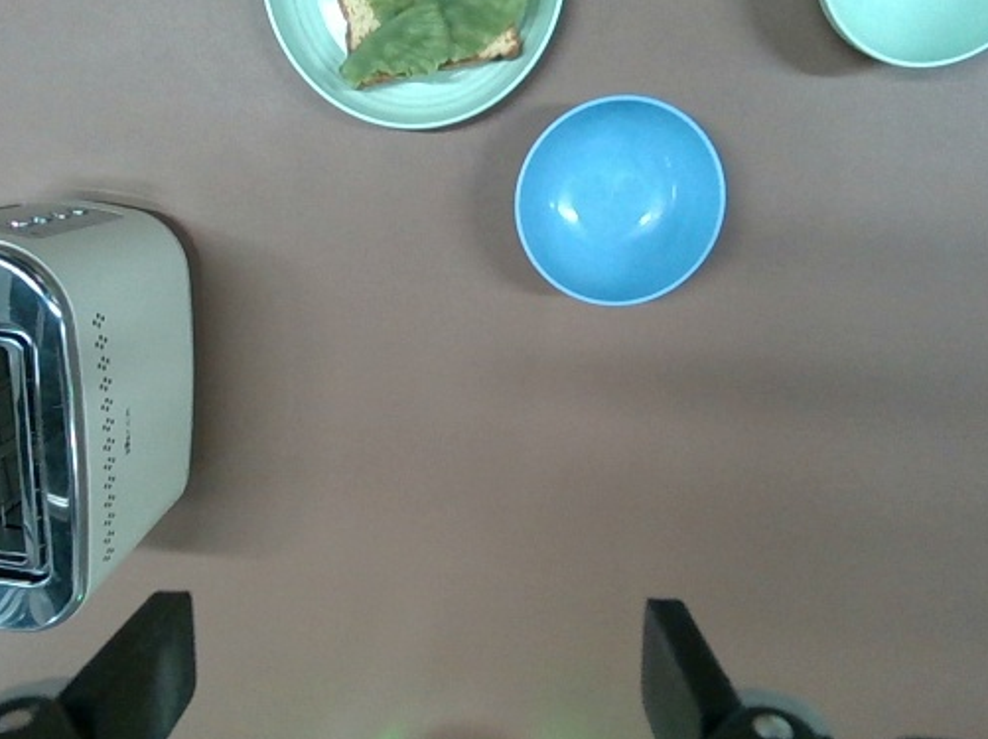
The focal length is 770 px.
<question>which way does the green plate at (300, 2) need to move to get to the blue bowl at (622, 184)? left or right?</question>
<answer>right</answer>
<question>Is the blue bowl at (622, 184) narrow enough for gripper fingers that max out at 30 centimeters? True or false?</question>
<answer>true</answer>
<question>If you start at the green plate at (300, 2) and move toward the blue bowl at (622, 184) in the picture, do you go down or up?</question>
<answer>down</answer>
